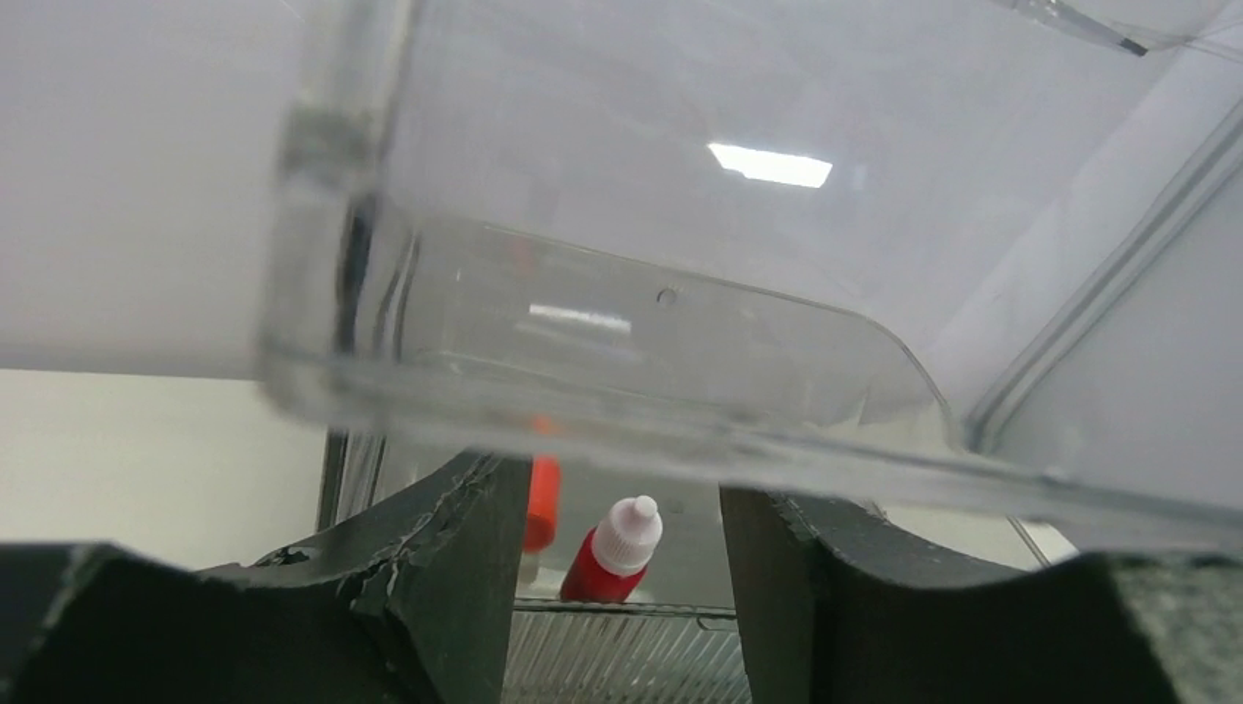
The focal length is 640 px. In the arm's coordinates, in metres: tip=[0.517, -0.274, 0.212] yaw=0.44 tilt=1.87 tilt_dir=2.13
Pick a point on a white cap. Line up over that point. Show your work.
White cap: at (613, 550)
Where the gripper would land: below the picture
Gap right in the picture ≈ 0.001 m
Gap up in the picture ≈ -0.029 m (measured parallel to the ground, though from here the point appears above the landing spot)
Picture right, in the arm's axes = (cos(yaw), sin(yaw)) = (cos(0.44), sin(0.44)) = (0.905, 0.426)
Picture up, in the arm's axes = (-sin(yaw), cos(yaw)) = (-0.426, 0.905)
Move = gap right × picture right + gap up × picture up = 0.001 × (0.905, 0.426) + (-0.029) × (-0.426, 0.905) = (0.013, -0.026) m
Goal = tip + move = (0.517, -0.274) + (0.013, -0.026) = (0.530, -0.300) m
Length of the move = √(0.013² + (-0.026)²) = 0.029 m
Lined up before the move (within 0.02 m)? 0.029 ≥ 0.02, so no
